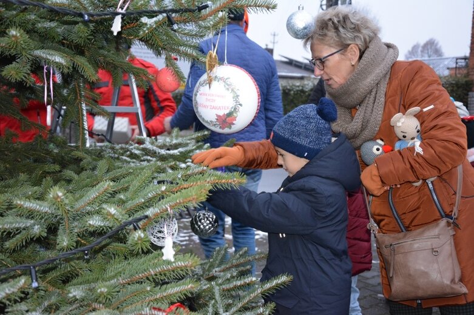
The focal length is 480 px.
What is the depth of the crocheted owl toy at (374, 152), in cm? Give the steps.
Edge pixels: (364, 163), (390, 146)
Real size: about 15.0 cm
Apparent size = sqrt((390 - 364)^2 + (163 - 146)^2) = 31 px
Depth = focal length * real size / apparent size = 480 * 15.0 / 31 = 232.3 cm
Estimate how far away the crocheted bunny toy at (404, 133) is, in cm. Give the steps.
Edge pixels: (414, 107), (415, 153)
Real size: about 21.1 cm
Apparent size = sqrt((415 - 414)^2 + (153 - 107)^2) = 46 px
Depth = focal length * real size / apparent size = 480 * 21.1 / 46 = 220.2 cm
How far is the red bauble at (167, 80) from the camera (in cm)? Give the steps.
Edge pixels: (159, 69), (174, 91)
Real size: about 14.0 cm
Apparent size = sqrt((174 - 159)^2 + (91 - 69)^2) = 27 px
Depth = focal length * real size / apparent size = 480 * 14.0 / 27 = 248.9 cm
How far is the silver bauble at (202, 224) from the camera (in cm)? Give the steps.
Edge pixels: (204, 209), (204, 238)
Real size: about 11.7 cm
Apparent size = 238 - 209 = 29 px
Depth = focal length * real size / apparent size = 480 * 11.7 / 29 = 193.7 cm
